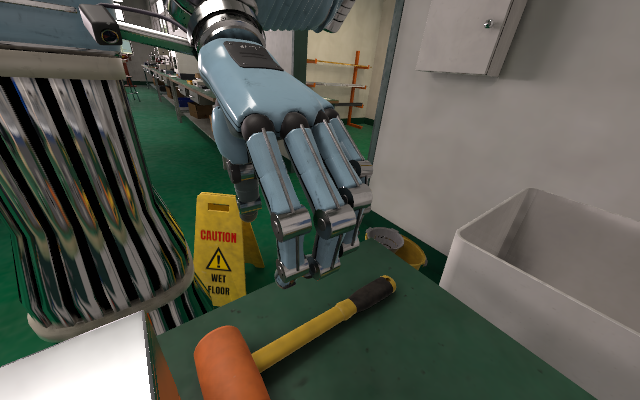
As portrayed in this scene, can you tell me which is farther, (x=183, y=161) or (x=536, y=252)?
(x=183, y=161)

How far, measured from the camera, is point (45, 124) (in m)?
0.337

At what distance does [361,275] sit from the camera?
463mm

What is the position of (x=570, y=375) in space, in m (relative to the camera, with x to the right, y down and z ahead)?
(0.450, 0.316, 0.431)

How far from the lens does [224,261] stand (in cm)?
118.7

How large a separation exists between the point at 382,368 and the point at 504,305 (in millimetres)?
340

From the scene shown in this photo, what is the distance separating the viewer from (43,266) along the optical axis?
0.399 metres

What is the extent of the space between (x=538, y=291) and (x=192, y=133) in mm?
4827

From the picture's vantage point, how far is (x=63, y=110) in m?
0.342

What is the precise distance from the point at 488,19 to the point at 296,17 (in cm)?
110.3

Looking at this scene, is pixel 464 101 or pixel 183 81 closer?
pixel 464 101

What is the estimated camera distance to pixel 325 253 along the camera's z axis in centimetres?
14.3

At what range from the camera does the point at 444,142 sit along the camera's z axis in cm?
141.5

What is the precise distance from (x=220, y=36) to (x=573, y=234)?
1.104 meters

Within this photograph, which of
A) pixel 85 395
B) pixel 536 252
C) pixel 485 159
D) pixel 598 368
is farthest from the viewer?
pixel 485 159

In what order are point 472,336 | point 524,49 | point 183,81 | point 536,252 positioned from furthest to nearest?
point 183,81
point 524,49
point 536,252
point 472,336

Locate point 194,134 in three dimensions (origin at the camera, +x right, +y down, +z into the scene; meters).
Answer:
(-2.196, -1.146, 4.192)

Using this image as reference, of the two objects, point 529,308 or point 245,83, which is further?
point 529,308

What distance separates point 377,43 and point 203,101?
439.0 cm

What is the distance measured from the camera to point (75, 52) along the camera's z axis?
0.338 metres

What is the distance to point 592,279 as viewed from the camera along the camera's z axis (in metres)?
0.762

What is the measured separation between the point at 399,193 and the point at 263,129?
68.31 inches

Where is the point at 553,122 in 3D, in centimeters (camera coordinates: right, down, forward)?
(100.3, -33.3, 102.9)
